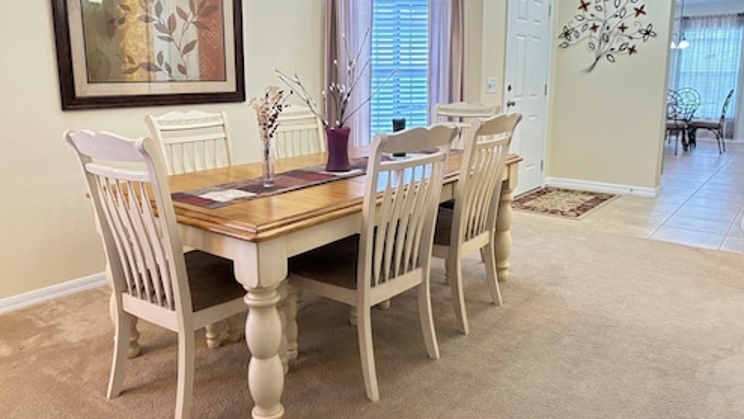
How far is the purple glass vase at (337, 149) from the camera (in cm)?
256.4
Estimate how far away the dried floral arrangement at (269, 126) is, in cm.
223.0
